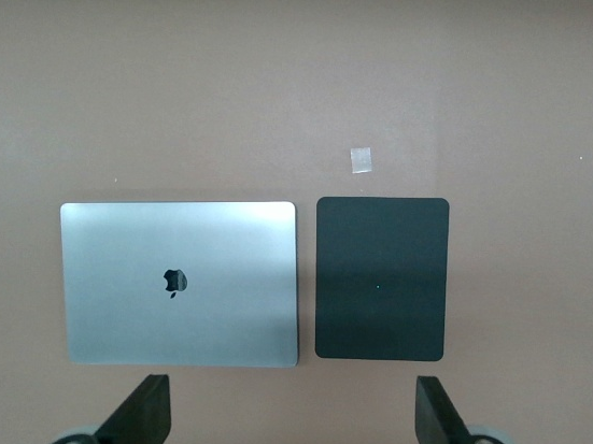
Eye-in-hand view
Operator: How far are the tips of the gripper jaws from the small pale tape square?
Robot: 38.6 cm
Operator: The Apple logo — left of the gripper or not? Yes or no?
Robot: yes
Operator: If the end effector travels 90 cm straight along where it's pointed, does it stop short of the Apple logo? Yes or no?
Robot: no
